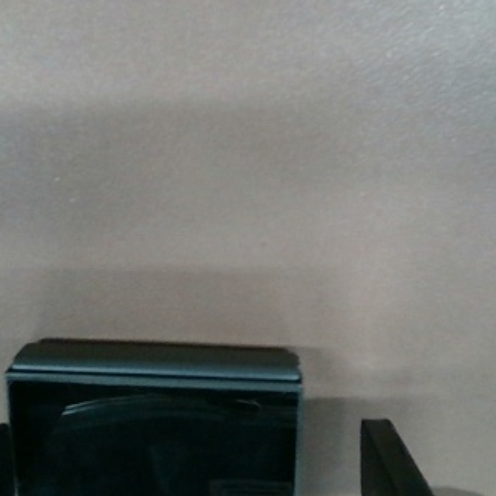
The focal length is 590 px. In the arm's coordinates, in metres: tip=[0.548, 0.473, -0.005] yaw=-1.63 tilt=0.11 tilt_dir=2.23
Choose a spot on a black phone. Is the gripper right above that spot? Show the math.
Black phone: pixel (156, 475)
Going straight down, the gripper lands at: (186, 432)
Gap right in the picture ≈ -0.005 m
Gap up in the picture ≈ -0.001 m
Picture right, in the arm's axes = (cos(yaw), sin(yaw)) = (cos(-1.63), sin(-1.63)) = (-0.059, -0.998)
Picture up, in the arm's axes = (-sin(yaw), cos(yaw)) = (0.998, -0.059)
Move = gap right × picture right + gap up × picture up = -0.005 × (-0.059, -0.998) + (-0.001) × (0.998, -0.059) = (-0.001, 0.005) m
Target = tip + move = (0.548, 0.473) + (-0.001, 0.005) = (0.547, 0.478) m
Length of the move = √((-0.001)² + 0.005²) = 0.005 m
Lined up (within 0.02 m)? 0.005 < 0.02, so yes
